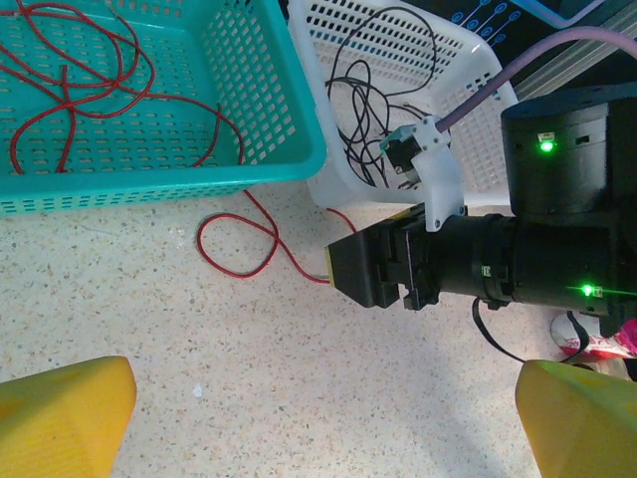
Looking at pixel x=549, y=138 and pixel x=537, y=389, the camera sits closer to pixel x=537, y=389.
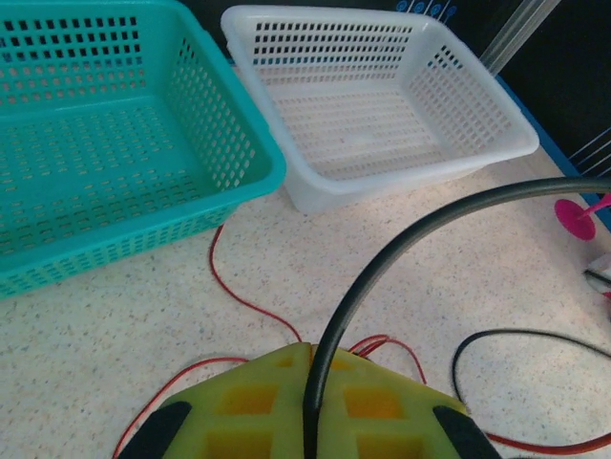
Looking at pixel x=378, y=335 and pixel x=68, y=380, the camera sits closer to pixel x=68, y=380.
